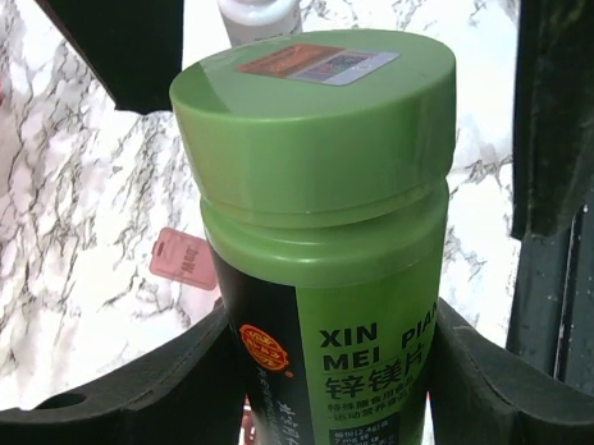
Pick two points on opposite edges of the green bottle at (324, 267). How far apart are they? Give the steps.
Physical size ≈ 4.4 cm
Endpoints: (222, 294), (443, 237)
Size in pixels = √((443 − 222)² + (294 − 237)²) = 228 px
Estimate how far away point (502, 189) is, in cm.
33.8
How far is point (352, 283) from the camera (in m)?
0.085
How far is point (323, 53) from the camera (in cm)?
9.4
